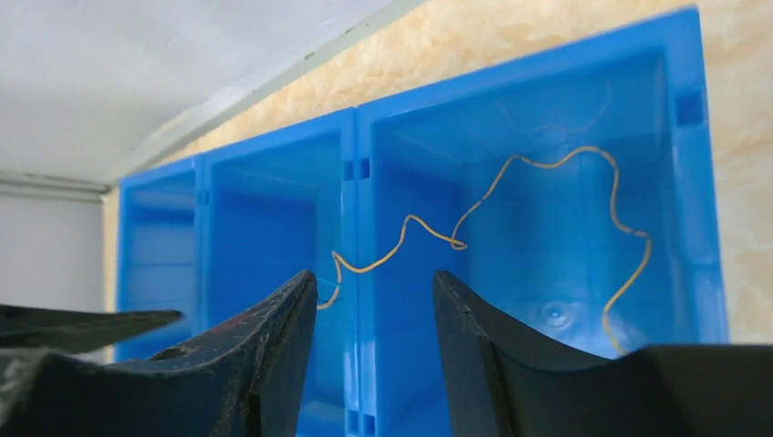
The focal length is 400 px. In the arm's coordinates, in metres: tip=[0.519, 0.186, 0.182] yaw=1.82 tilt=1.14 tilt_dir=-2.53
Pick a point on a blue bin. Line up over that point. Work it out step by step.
Blue bin: at (607, 91)
Going straight down, the gripper lands at: (513, 277)
Error right in the picture ~ 0.074 m
Error up in the picture ~ 0.083 m
Picture right, in the arm's axes = (cos(yaw), sin(yaw)) = (cos(1.82), sin(1.82)) = (-0.247, 0.969)
Picture up, in the arm's axes = (-sin(yaw), cos(yaw)) = (-0.969, -0.247)
Move = error right * picture right + error up * picture up = 0.074 * (-0.247, 0.969) + 0.083 * (-0.969, -0.247) = (-0.099, 0.051) m
Target = tip + move = (0.519, 0.186) + (-0.099, 0.051) = (0.420, 0.237) m
Distance to move = sqrt((-0.099)**2 + 0.051**2) = 0.111 m
Lined up before moving (within 0.02 m)? 0.111 >= 0.02, so no
